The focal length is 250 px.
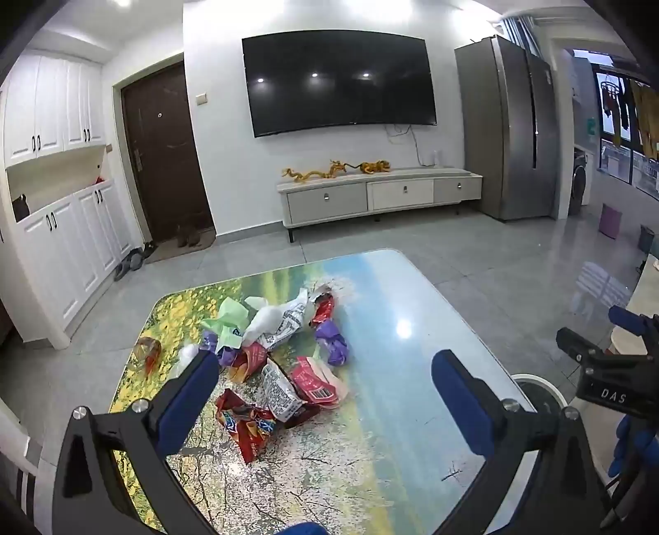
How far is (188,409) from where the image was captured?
7.3 centimetres

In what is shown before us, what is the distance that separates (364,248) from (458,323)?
134.2 cm

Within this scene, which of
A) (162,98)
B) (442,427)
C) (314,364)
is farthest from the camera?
(162,98)

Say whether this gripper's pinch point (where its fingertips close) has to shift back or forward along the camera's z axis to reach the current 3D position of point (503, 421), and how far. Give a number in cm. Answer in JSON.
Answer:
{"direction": "back", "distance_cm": 7.7}

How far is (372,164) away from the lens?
6.181 feet

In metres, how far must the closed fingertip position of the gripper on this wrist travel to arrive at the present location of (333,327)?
0.208

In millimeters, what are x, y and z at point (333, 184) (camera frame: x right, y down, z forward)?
(53, -670, 1741)

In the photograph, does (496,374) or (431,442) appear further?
(496,374)

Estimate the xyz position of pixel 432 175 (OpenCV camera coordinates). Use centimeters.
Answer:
(88.4, -85.5, 186.0)

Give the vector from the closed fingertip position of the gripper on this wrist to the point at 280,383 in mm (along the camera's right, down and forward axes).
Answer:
(-51, 83, 130)

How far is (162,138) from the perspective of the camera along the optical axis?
1.948 m

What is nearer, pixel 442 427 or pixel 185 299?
pixel 442 427

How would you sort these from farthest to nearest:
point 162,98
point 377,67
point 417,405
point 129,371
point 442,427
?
point 162,98
point 377,67
point 129,371
point 417,405
point 442,427

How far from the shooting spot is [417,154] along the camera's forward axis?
2000 mm

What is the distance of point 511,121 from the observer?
1350 millimetres

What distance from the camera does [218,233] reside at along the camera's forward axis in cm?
203.9

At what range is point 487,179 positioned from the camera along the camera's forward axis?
1876mm

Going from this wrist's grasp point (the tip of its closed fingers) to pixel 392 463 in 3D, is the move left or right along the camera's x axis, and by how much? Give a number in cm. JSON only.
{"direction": "right", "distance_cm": 6.6}

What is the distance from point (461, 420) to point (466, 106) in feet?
8.882

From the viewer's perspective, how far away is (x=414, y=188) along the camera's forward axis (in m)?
1.872

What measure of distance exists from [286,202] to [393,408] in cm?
166.9

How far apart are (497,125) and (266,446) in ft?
8.102

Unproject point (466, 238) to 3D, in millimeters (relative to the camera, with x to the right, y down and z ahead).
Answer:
(1035, -292, 1659)

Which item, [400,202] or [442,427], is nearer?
[442,427]

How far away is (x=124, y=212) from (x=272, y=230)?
172.6 centimetres

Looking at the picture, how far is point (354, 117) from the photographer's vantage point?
1.698m

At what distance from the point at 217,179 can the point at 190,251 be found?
2.311 feet
